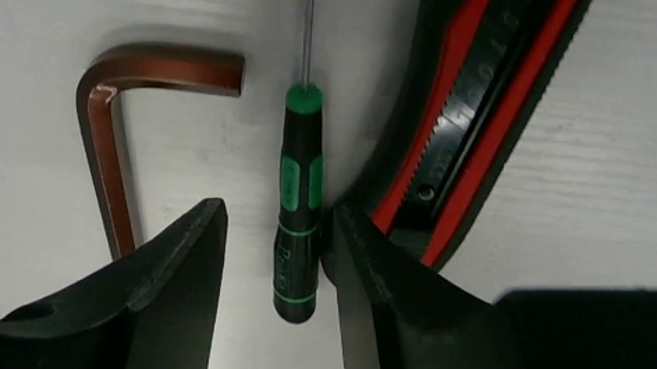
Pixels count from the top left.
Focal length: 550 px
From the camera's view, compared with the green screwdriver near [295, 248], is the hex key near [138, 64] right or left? left
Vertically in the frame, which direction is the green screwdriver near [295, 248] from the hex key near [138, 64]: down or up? down
